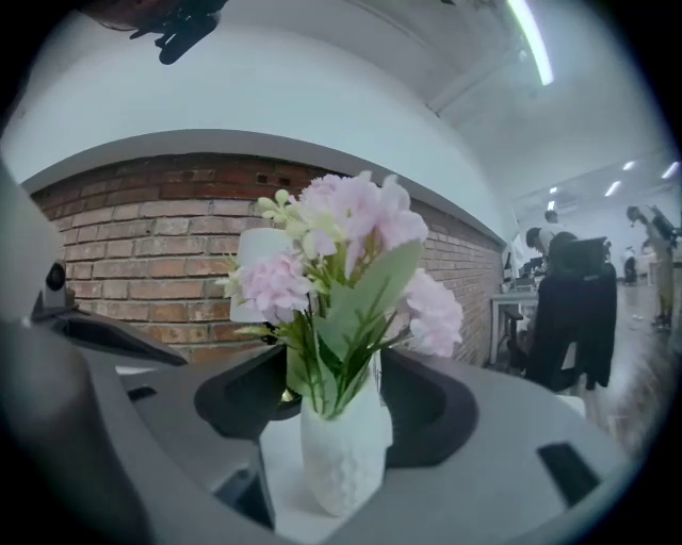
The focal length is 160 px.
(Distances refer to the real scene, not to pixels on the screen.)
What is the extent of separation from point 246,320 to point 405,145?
92.8 cm

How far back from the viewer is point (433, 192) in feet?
2.152

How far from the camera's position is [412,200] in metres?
0.775

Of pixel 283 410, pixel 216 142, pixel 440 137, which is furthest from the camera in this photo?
pixel 440 137

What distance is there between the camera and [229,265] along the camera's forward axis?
15.17 inches

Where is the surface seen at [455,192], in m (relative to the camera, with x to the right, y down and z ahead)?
(0.756, -0.501, 0.804)

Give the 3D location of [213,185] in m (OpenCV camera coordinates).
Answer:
(-0.361, -0.259, 0.380)

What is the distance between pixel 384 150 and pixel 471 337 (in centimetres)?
137.8

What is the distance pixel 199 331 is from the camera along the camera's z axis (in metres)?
0.330

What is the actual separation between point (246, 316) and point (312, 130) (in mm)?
540

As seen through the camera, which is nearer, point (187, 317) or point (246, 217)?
point (187, 317)

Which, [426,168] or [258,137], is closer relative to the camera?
[258,137]

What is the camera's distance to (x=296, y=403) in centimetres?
26.4

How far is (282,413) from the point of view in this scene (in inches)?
9.52

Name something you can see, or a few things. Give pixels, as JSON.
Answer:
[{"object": "small white vase", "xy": [344, 446]}]

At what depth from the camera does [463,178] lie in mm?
958

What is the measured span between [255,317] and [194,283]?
254 millimetres

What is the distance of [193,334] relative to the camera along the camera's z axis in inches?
12.64
